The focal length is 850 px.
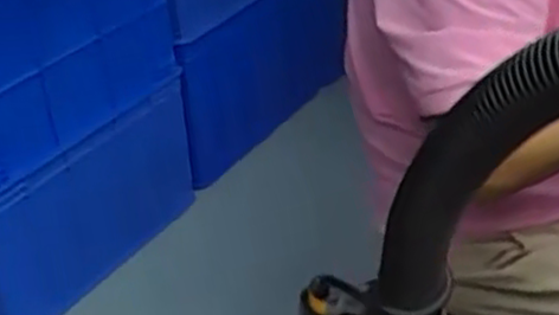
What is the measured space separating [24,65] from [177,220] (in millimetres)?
583

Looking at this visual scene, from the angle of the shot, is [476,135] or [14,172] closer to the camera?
[476,135]

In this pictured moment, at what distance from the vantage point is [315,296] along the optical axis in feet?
1.35

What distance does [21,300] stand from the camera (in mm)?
1634

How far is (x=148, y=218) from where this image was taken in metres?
1.74

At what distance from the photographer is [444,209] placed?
1.147 feet

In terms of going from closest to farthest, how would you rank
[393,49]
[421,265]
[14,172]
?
[421,265] → [393,49] → [14,172]

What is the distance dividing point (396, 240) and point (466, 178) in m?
0.06

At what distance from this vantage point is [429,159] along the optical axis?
1.120 feet

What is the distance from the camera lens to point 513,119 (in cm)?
29.0

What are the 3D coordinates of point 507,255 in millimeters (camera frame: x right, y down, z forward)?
(230, 98, 876)

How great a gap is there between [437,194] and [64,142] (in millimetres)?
1235

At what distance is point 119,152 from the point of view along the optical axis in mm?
1609

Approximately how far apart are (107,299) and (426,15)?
1.11 m

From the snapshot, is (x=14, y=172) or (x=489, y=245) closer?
(x=489, y=245)

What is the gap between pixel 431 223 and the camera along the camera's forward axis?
35.9 cm

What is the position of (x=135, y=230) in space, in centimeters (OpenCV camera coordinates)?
(-29.1, 14.7, 172.3)

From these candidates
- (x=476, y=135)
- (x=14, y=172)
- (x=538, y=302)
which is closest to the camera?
(x=476, y=135)

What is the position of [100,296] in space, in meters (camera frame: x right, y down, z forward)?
(-0.359, 0.278, 1.706)

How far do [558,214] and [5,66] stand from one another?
2.835 ft

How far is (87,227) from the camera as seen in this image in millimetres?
1623

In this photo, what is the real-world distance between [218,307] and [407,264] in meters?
1.40

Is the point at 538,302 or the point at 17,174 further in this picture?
the point at 17,174
